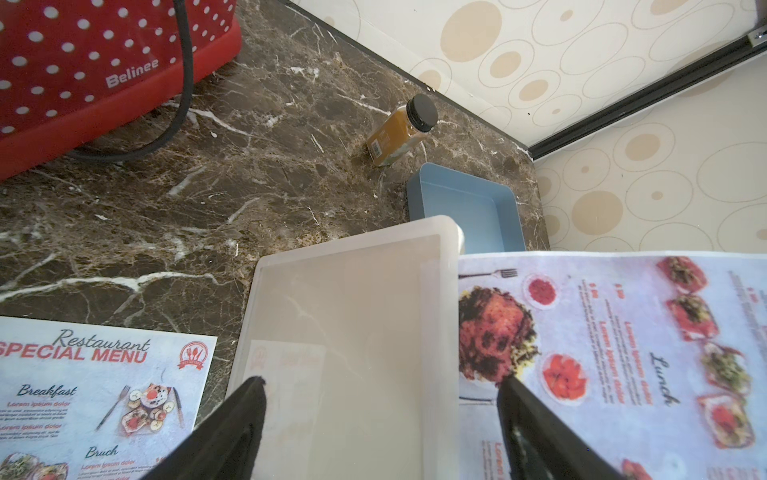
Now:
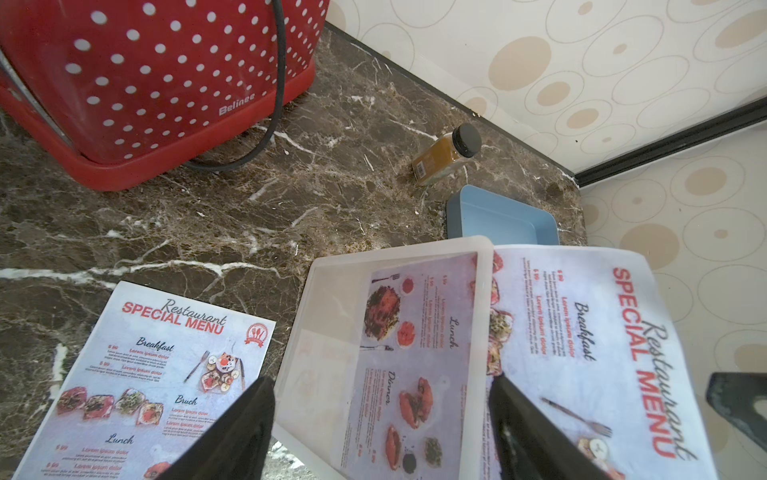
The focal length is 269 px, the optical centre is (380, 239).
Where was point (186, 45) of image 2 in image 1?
out of view
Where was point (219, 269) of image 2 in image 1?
[135, 283]
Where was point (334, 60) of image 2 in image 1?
[266, 24]
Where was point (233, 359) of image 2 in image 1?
[163, 389]
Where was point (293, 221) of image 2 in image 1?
[229, 216]
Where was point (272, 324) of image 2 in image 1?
[213, 340]
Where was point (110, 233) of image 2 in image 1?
out of view
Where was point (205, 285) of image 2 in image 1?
[116, 306]
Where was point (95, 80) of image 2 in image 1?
out of view
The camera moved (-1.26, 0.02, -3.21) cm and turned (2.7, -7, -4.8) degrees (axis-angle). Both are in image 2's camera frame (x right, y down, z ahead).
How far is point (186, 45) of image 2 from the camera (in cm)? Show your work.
Same point in image 1: out of view, so can't triangulate
Estimated depth ≈ 17.8 cm
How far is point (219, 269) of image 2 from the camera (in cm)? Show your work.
Same point in image 1: (135, 283)
Lens distortion: small
With the camera's turn undone = (135, 283) rotated by (-2.7, 7, 4.8) degrees = (185, 274)
Disparity in x = 185 − 219 = -34 px
Pixels from centre = 185 − 380 = -195 px
Depth = (focal length × move right − pixels from centre × move ahead) / disparity = (269 × (-1.26) − (-195) × (-3.21)) / (-34) = (-338.94 − 625.95) / (-34) = -964.89 / (-34) = 28.4 cm
